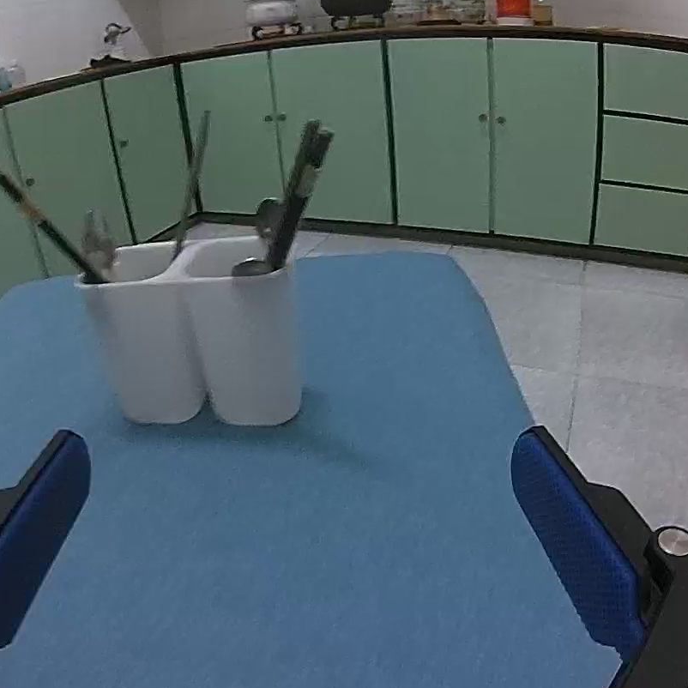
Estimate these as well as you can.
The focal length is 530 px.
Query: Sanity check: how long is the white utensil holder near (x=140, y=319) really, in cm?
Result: I make the white utensil holder near (x=140, y=319) about 13.5 centimetres.
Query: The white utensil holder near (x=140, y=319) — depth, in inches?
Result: It's about 13.5 inches away.
